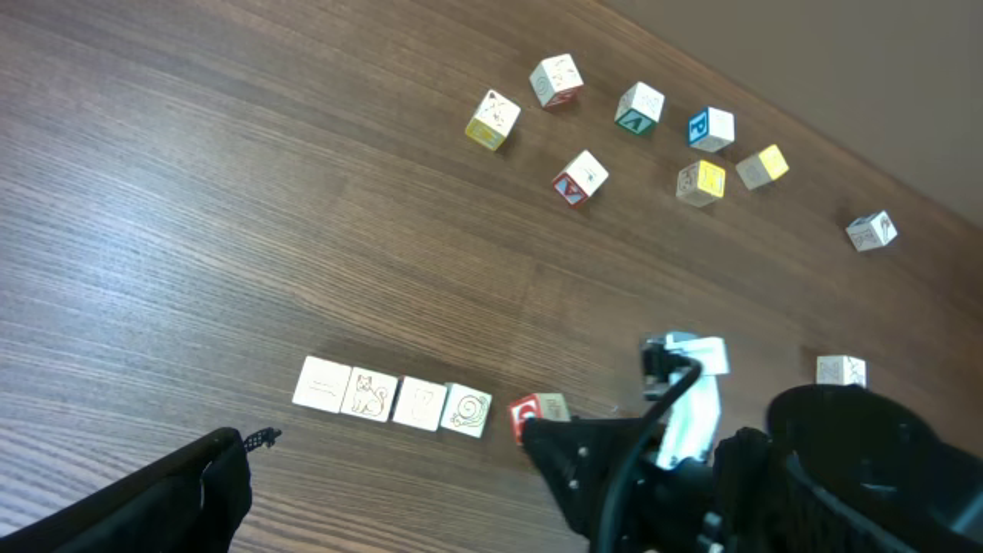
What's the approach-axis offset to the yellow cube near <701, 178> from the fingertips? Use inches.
Roughly 14.8 in.
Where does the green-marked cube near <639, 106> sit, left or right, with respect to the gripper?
Hmm, right.
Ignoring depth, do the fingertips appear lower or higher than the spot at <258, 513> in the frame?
In the frame, the fingertips appear higher than the spot at <258, 513>.
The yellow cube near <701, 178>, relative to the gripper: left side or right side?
My answer: right.
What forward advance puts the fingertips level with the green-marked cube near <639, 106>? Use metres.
I'd say 0.395 m.
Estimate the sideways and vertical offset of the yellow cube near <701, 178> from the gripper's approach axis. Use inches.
Move 7.4 in to the right and 1.8 in down.
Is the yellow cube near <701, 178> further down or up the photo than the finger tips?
In the photo, the yellow cube near <701, 178> appears further up.
